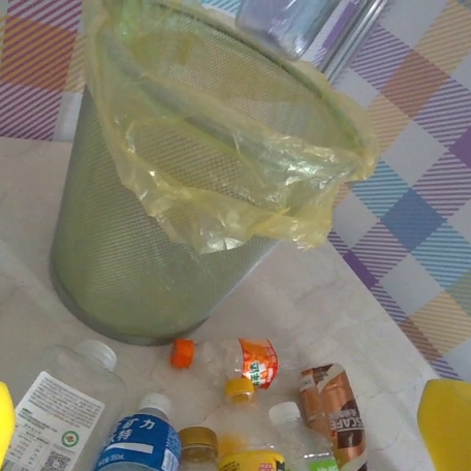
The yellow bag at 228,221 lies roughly 208 millimetres from the fingertips.
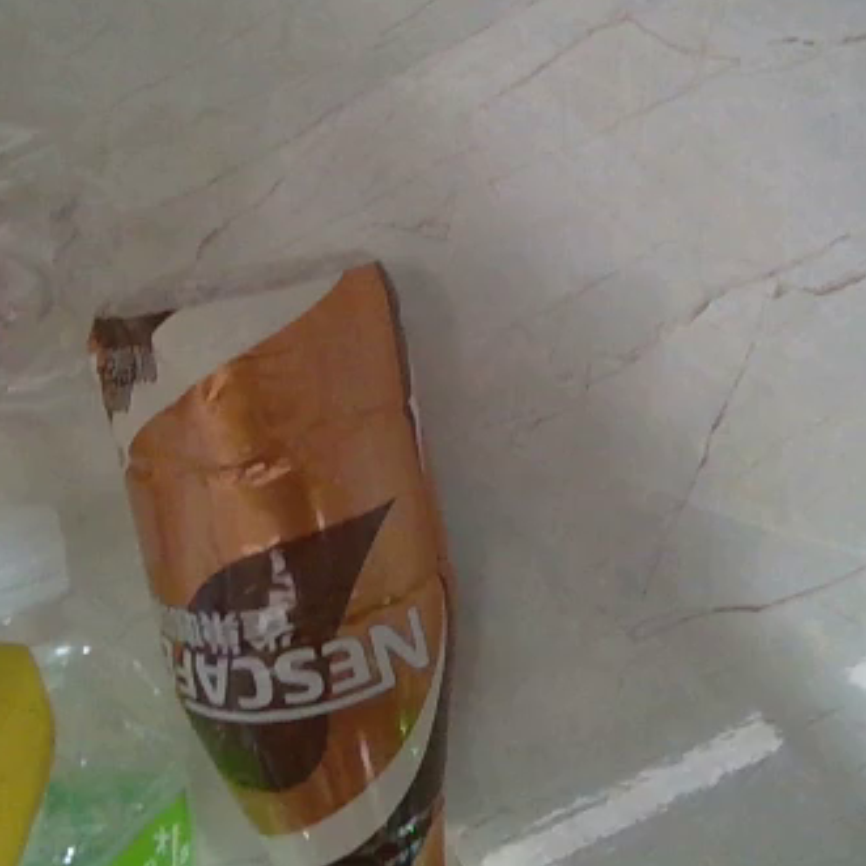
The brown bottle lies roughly 93 millimetres from the fingertips.
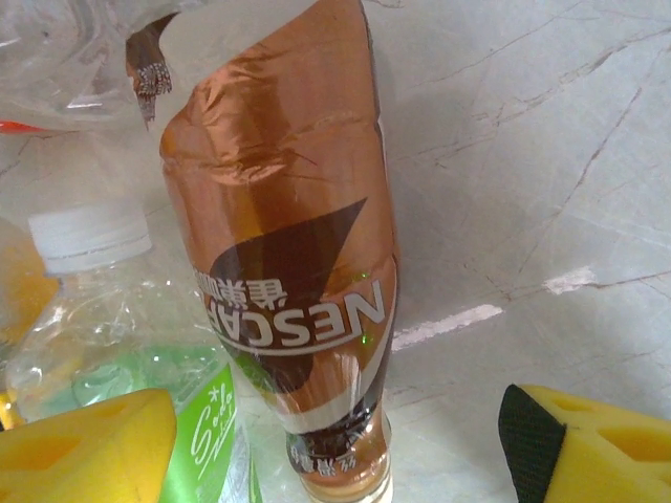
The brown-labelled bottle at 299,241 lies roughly 39 millimetres from the fingertips.
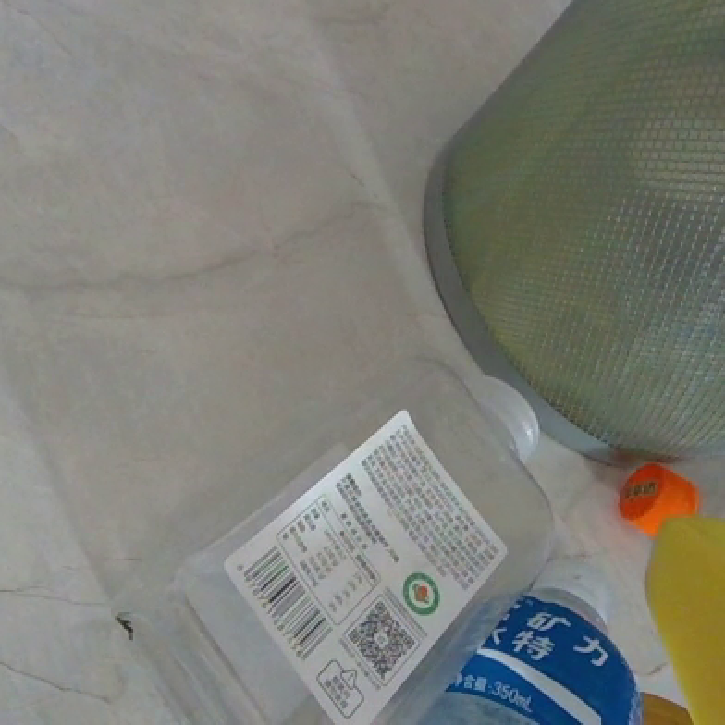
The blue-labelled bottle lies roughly 179 millimetres from the fingertips.
